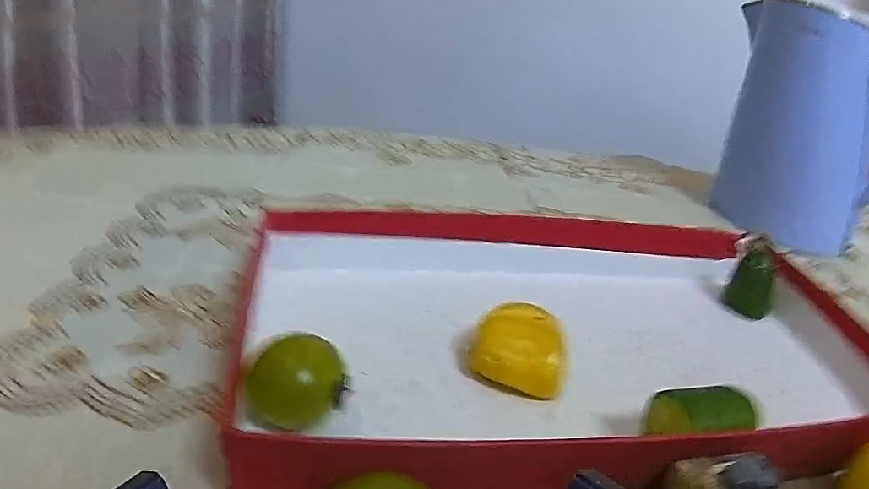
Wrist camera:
Q: Between saying the green cucumber chunk is on the photo's right and saying it is on the photo's left, which is accurate, the second or the first?
[a] the first
[b] the second
A: [a] the first
Q: After releasing the green tomato located at 296,379, which way in the camera image should the wrist move to get to the green cucumber chunk, left or right?
[a] right
[b] left
A: [a] right
Q: If the goal is to get the green tomato located at 296,379 farther from the photo's vertical midline, should I tap its left or right side?
[a] right
[b] left
A: [a] right
Q: Relative to the blue kettle, does the green tomato located at 296,379 belong to the background or the foreground of the shot?
[a] the foreground
[b] the background
A: [a] the foreground
Q: Towing the blue kettle and the green cucumber chunk away from the lens together, is the green cucumber chunk the trailing one?
[a] no
[b] yes
A: [b] yes
Q: If I push the blue kettle from its right side, will it move away from the centre or toward the centre of the photo?
[a] away from the centre
[b] toward the centre
A: [b] toward the centre
